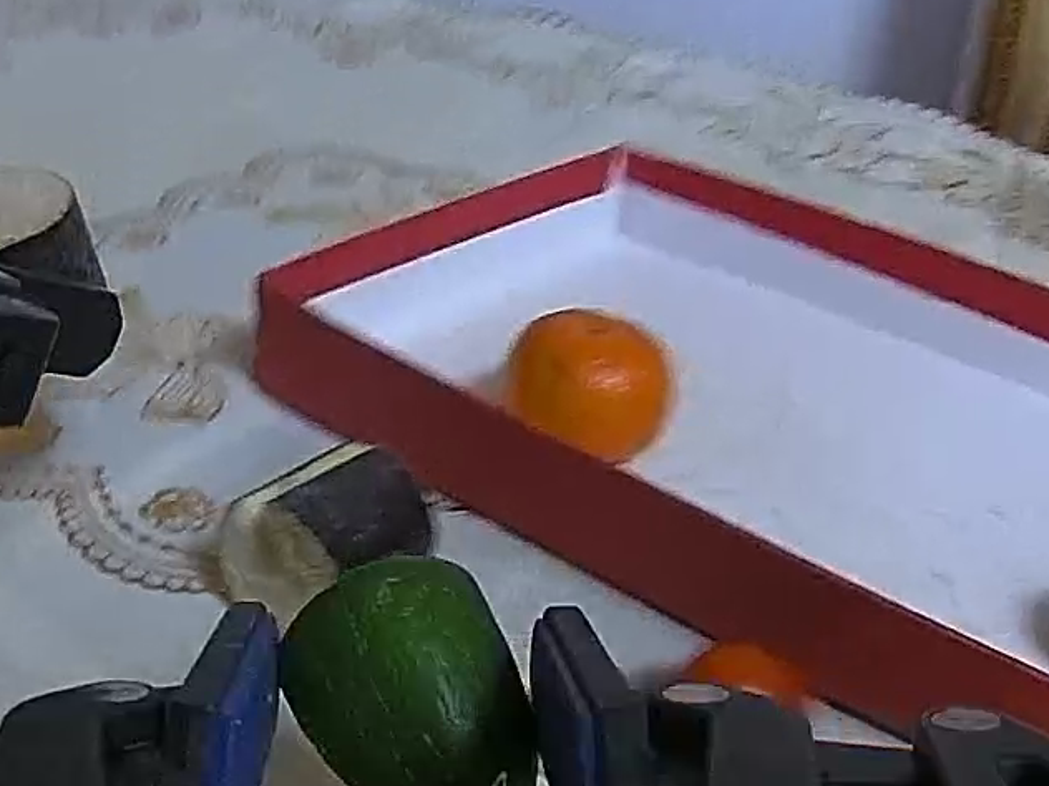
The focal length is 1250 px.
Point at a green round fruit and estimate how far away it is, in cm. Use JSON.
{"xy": [394, 672], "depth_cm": 12.5}
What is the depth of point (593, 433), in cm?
30.6
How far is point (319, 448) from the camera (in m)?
0.32
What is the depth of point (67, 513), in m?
0.29
